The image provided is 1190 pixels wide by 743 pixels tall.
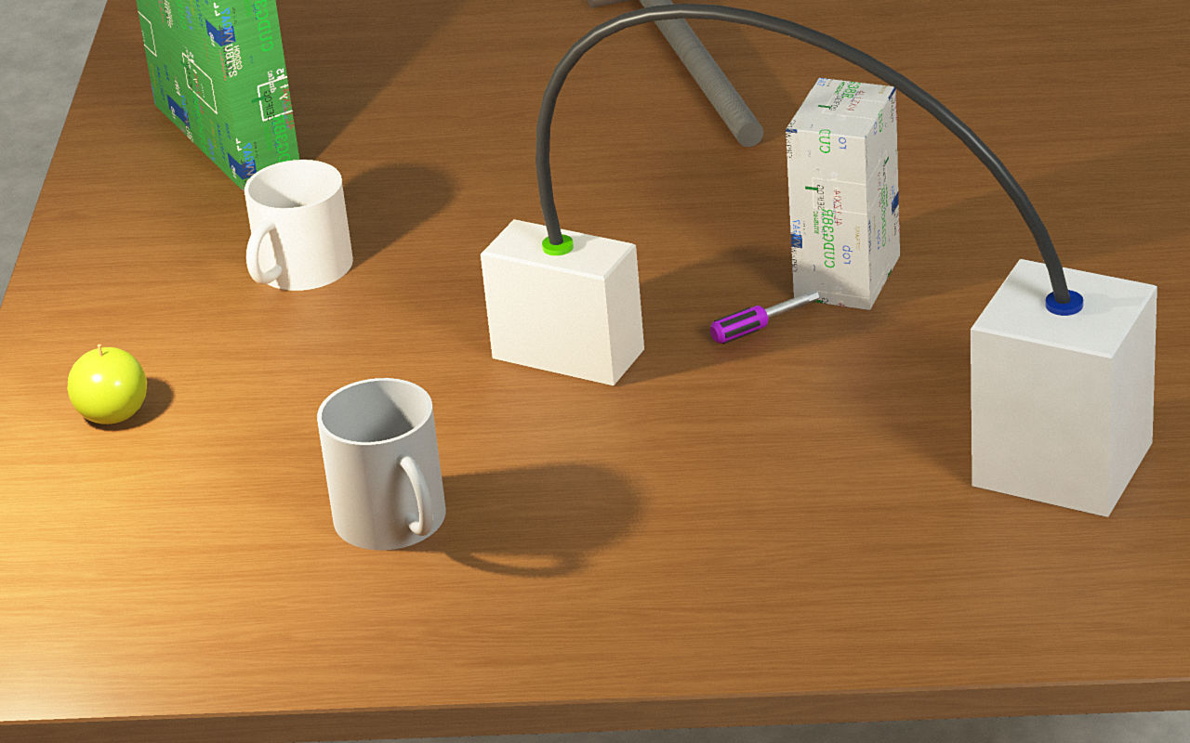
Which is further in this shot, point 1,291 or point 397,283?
point 1,291

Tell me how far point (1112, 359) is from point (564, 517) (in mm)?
428

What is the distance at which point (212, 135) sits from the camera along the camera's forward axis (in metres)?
2.79

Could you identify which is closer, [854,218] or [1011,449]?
[1011,449]

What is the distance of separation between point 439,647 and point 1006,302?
0.48 meters

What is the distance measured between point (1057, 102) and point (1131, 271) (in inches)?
11.31

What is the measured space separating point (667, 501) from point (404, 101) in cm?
68.5

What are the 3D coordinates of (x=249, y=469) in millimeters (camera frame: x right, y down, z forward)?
(-269, 76, 2416)

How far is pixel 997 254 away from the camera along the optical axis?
2589 millimetres

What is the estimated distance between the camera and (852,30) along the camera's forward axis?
2931mm

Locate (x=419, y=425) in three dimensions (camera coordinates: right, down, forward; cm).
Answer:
(-12.9, 4.0, 227.7)

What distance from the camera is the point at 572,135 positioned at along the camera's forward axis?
2808 millimetres

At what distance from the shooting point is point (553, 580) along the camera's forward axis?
227.2 centimetres

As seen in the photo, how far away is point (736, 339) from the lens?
251.4 cm

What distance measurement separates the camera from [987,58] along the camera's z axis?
2866mm

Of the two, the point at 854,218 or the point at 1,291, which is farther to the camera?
the point at 1,291

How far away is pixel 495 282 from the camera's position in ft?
8.10

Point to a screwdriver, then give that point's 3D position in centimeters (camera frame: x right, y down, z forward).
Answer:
(754, 319), at (12.9, -4.2, 250.8)
